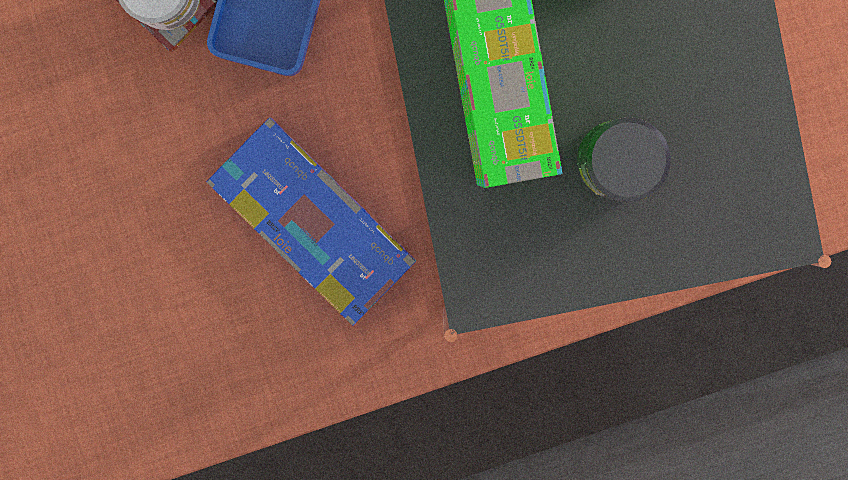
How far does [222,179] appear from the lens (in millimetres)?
2274

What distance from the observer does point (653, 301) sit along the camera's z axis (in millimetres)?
2312

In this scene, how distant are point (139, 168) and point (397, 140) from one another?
0.825 feet

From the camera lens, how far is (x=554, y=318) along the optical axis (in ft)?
7.588

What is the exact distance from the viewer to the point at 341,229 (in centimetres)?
227.6

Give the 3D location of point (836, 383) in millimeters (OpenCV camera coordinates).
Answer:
(465, 162, 2685)

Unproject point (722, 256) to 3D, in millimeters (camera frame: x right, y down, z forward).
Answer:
(249, 14, 1983)

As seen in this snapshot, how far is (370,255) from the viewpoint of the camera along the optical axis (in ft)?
7.468

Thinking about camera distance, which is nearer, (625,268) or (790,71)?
(625,268)

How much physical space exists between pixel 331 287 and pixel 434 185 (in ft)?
1.064

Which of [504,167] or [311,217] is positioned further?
[311,217]

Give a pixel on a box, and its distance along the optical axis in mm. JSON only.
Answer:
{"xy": [311, 221], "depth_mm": 2275}

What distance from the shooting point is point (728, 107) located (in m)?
1.979

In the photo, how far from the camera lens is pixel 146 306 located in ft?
7.588

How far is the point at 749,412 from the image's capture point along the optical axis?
269.0 cm

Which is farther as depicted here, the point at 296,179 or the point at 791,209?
the point at 296,179

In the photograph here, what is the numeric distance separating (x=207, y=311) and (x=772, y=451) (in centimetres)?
58.0

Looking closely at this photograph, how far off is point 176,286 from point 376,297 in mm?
198
